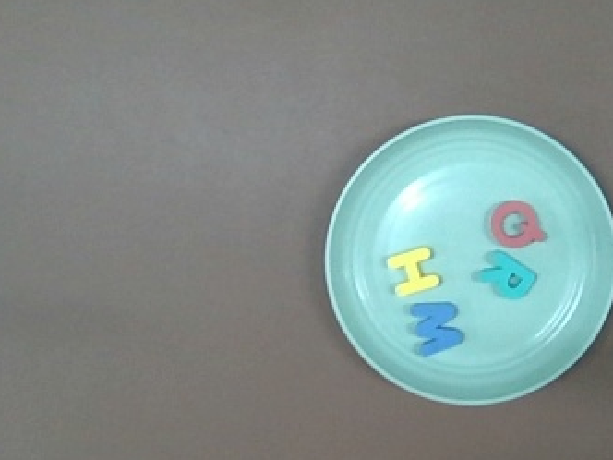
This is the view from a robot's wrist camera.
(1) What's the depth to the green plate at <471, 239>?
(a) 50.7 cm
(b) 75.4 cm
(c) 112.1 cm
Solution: (a) 50.7 cm
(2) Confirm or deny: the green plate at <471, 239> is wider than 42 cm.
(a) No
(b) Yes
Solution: (a) No
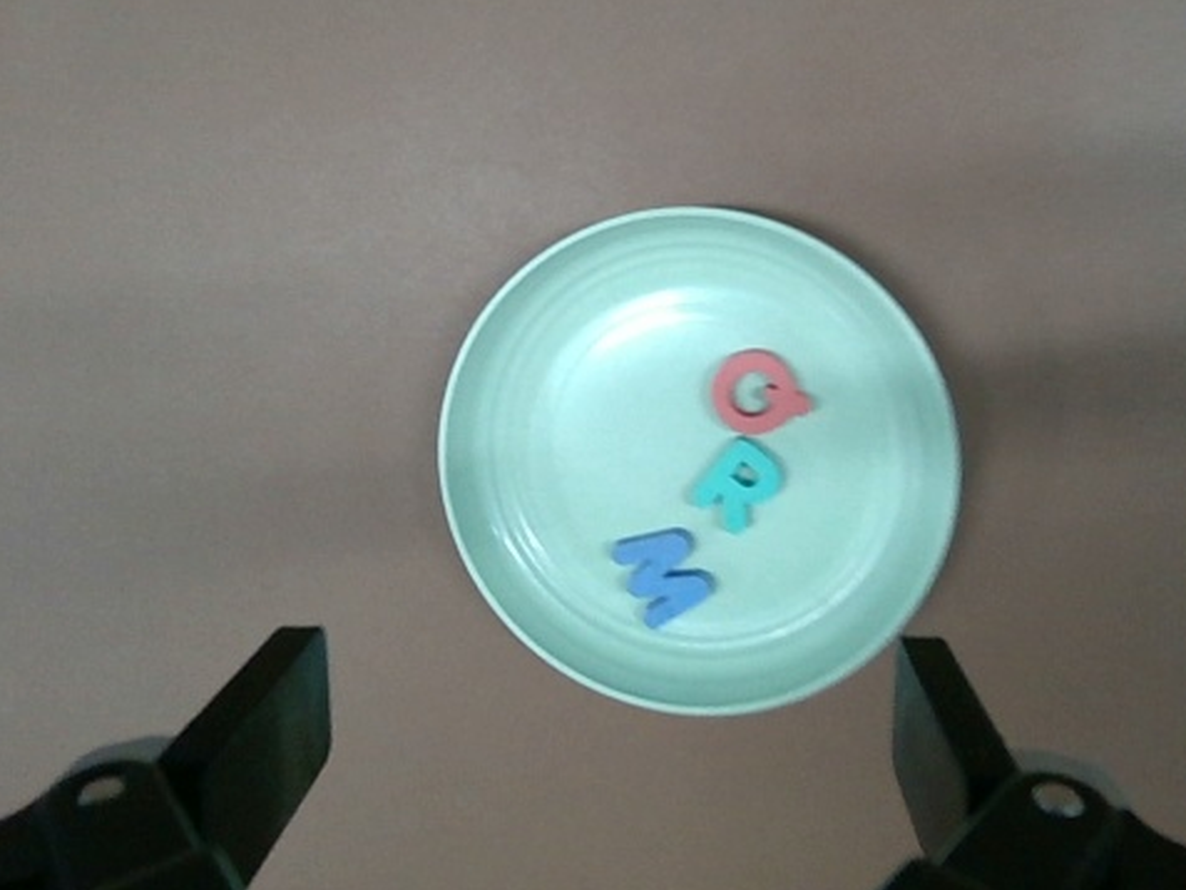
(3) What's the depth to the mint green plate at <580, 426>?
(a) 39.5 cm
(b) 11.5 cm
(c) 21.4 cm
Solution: (a) 39.5 cm
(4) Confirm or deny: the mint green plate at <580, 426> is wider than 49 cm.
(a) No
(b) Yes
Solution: (a) No
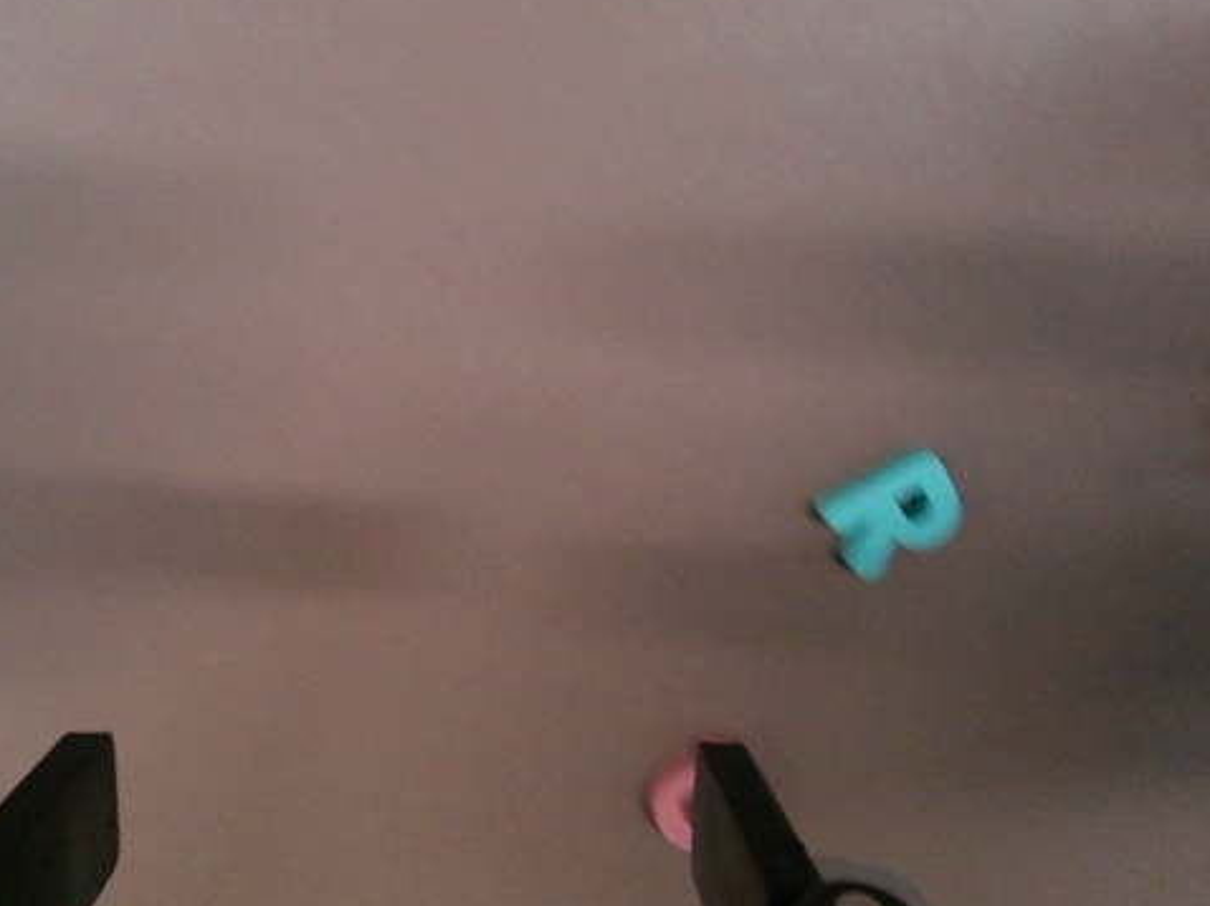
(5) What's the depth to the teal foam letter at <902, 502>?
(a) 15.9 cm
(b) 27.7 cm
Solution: (b) 27.7 cm
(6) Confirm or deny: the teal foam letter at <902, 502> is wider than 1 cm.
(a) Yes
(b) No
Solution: (a) Yes
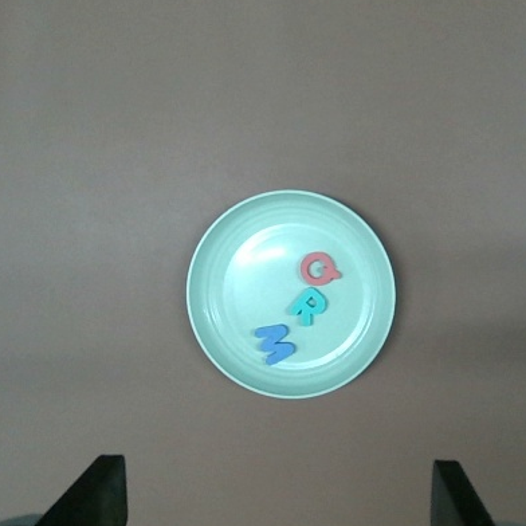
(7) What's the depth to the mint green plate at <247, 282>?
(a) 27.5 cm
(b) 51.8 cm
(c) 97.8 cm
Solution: (b) 51.8 cm
